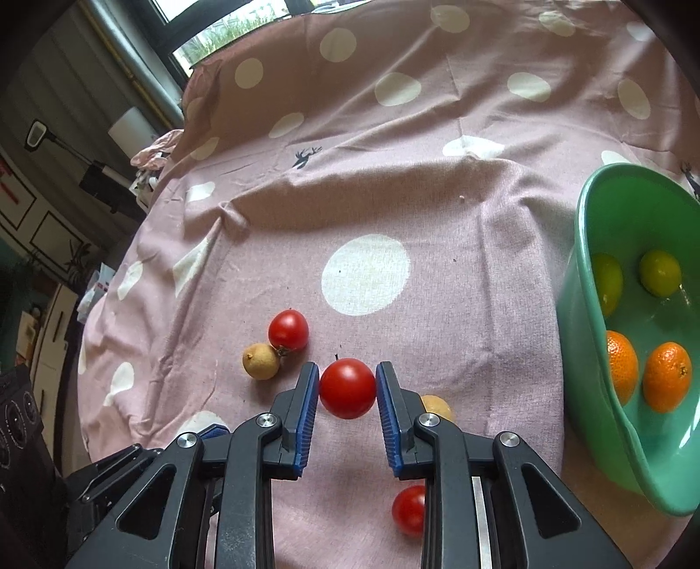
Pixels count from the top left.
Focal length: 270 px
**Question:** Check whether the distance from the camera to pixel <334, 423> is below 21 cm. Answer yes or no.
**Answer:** yes

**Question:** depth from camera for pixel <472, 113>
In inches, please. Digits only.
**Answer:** 10

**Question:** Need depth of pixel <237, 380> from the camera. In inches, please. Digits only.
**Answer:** 8

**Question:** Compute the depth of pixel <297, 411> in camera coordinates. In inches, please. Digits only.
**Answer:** 3

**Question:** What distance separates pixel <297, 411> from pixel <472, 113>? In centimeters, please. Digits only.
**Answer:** 36

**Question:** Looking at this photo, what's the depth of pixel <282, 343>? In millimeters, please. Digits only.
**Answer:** 172

